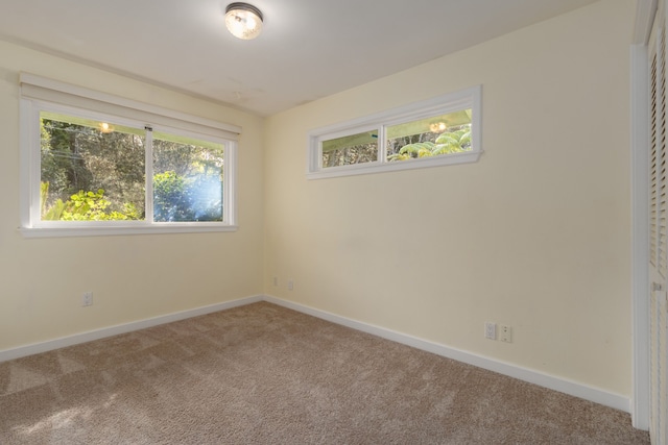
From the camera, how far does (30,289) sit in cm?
249

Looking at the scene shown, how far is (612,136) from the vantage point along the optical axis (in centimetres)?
184

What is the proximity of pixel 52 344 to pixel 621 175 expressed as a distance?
425 centimetres

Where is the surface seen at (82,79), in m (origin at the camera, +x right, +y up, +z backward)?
(-2.15, 1.22, -2.67)

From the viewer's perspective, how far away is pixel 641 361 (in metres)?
1.66

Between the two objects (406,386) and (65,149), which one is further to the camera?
(65,149)

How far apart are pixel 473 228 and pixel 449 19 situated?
1.45 metres

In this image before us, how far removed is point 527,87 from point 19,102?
376 cm

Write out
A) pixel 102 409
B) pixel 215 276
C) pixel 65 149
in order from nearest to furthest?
pixel 102 409 < pixel 65 149 < pixel 215 276

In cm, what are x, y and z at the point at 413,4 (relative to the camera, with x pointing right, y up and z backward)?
(49, 133, -191)

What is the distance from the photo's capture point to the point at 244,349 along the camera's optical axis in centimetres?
262

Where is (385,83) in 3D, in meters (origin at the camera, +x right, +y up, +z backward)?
(0.48, 1.29, -2.89)

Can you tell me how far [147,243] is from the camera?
3.11 m

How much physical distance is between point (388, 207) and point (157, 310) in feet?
8.36

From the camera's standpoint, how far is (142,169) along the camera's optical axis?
3137 millimetres

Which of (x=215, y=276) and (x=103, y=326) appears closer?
(x=103, y=326)

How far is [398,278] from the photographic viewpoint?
2814 mm

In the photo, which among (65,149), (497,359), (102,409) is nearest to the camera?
(102,409)

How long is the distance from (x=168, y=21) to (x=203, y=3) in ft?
1.14

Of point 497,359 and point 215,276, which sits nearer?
point 497,359

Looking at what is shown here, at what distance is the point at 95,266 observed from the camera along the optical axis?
110 inches

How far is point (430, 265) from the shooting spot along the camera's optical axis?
2602 mm

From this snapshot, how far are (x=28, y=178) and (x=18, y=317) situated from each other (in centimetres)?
109
